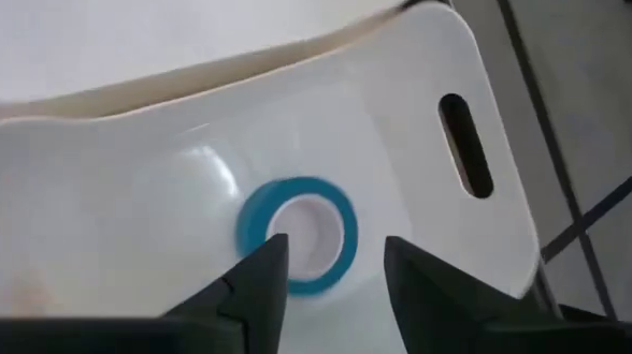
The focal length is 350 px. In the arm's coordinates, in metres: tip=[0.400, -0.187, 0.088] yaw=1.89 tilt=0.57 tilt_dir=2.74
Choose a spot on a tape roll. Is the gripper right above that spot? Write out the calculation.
Tape roll: pixel (296, 235)
Where the gripper would land: (259, 232)
Gap right in the picture ≈ 0.013 m
Gap up in the picture ≈ 0.000 m
Picture right, in the arm's axes = (cos(yaw), sin(yaw)) = (cos(1.89), sin(1.89)) = (-0.314, 0.949)
Picture up, in the arm's axes = (-sin(yaw), cos(yaw)) = (-0.949, -0.314)
Move = gap right × picture right + gap up × picture up = 0.013 × (-0.314, 0.949) + 0.000 × (-0.949, -0.314) = (-0.004, 0.012) m
Goal = tip + move = (0.400, -0.187) + (-0.004, 0.012) = (0.396, -0.175) m
Length of the move = √((-0.004)² + 0.012²) = 0.013 m
Lined up (within 0.02 m)? 0.013 < 0.02, so yes
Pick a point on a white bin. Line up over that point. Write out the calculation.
White bin: pixel (101, 198)
Where the gripper would land: (259, 232)
Gap right in the picture ≈ -0.078 m
Gap up in the picture ≈ 0.017 m
Picture right, in the arm's axes = (cos(yaw), sin(yaw)) = (cos(1.89), sin(1.89)) = (-0.314, 0.949)
Picture up, in the arm's axes = (-sin(yaw), cos(yaw)) = (-0.949, -0.314)
Move = gap right × picture right + gap up × picture up = -0.078 × (-0.314, 0.949) + 0.017 × (-0.949, -0.314) = (0.008, -0.079) m
Goal = tip + move = (0.400, -0.187) + (0.008, -0.079) = (0.408, -0.266) m
Length of the move = √(0.008² + (-0.079)²) = 0.079 m
Lined up already (within 0.02 m)? 0.079 ≥ 0.02, so no
